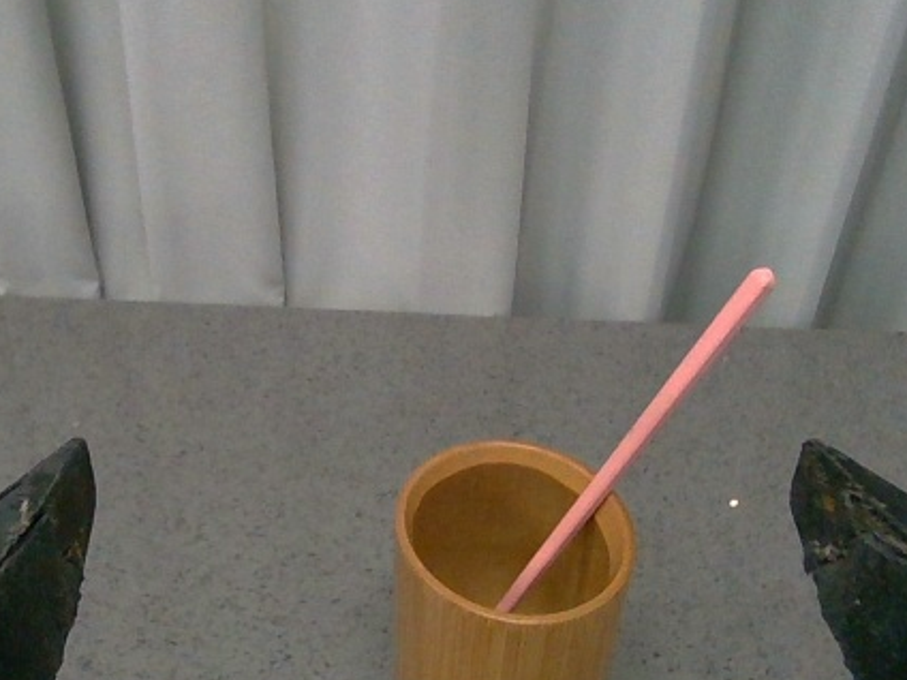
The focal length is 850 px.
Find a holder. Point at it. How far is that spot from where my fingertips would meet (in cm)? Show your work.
Where the fingertips would meet: at (423, 462), depth: about 10.0 cm
Holder: at (510, 631), depth: about 26.3 cm
Forward = object depth - fingertip depth = 26.3 - 10.0 = 16.3 cm
Right of the fingertips: about 4.0 cm
Down from the fingertips: about 8.9 cm
Distance = sqrt(forward^2 + right^2 + down^2) = sqrt(16.3^2 + 4.0^2 + 8.9^2) = 19.0 cm
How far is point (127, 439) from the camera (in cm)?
51.4
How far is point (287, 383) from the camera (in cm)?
56.0
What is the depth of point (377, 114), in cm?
56.6
